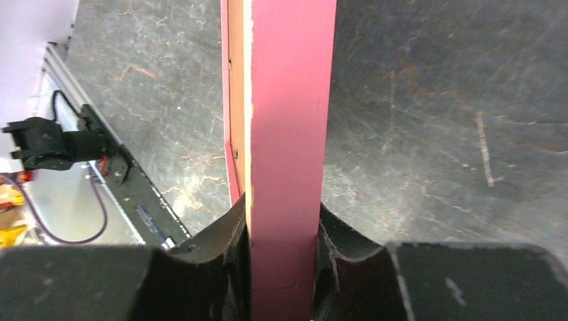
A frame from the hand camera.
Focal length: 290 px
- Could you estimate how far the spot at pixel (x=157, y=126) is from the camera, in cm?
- ~51.3 cm
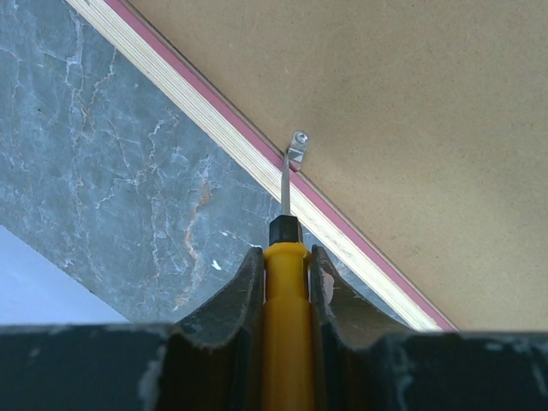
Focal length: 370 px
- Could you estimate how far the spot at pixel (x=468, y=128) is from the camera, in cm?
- ~14.5 cm
